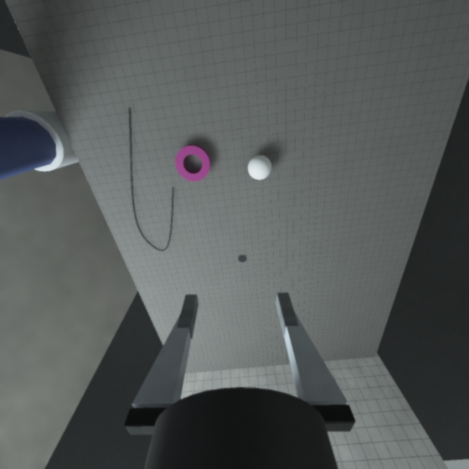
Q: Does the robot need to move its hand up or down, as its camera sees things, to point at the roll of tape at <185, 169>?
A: Up
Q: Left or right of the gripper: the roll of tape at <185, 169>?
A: Left
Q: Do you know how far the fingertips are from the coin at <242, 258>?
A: Approximately 34.0 cm
